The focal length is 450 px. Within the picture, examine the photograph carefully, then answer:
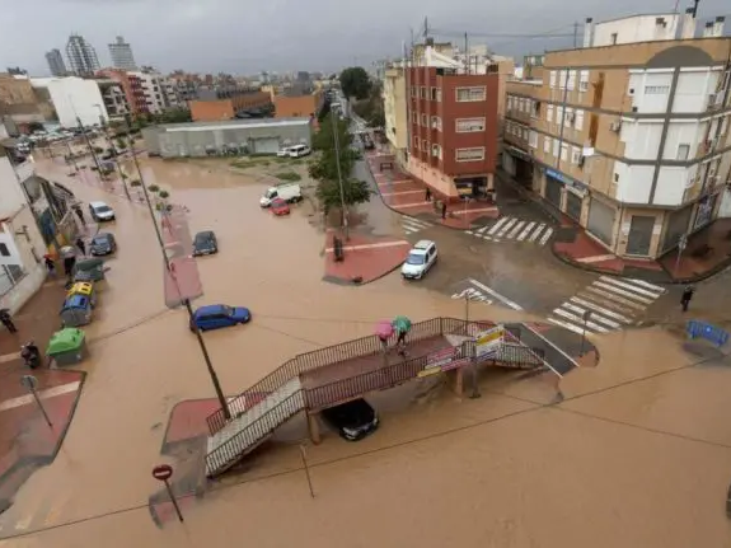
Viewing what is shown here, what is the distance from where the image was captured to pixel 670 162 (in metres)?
20.9

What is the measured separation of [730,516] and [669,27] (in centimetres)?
2337

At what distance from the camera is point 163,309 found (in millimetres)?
23876

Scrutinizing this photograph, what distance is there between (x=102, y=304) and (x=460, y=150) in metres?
25.1

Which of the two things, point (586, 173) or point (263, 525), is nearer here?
point (263, 525)

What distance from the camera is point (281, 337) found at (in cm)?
2029

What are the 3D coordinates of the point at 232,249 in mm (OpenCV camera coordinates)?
(-8829, -1630, 31106)

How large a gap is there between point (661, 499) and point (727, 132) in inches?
863

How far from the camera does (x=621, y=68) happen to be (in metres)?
21.4

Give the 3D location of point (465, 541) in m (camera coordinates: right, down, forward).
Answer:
(2.58, 6.78, 11.11)

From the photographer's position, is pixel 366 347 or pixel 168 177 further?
pixel 168 177

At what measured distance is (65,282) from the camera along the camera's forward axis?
91.1 feet

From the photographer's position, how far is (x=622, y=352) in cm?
1698

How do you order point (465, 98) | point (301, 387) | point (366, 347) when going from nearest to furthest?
point (301, 387), point (366, 347), point (465, 98)

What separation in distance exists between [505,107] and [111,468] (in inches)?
1549

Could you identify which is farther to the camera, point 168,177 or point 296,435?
point 168,177

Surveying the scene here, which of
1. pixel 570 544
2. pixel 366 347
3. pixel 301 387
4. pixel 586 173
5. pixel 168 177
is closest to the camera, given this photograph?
pixel 570 544

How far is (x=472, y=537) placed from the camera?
11.2 meters

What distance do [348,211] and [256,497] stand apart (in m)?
26.4

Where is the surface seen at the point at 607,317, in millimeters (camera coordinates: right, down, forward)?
(11044, 1971, 19313)

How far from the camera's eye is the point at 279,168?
56.3 m

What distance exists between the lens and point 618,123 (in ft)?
72.8

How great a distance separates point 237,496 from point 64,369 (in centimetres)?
1110
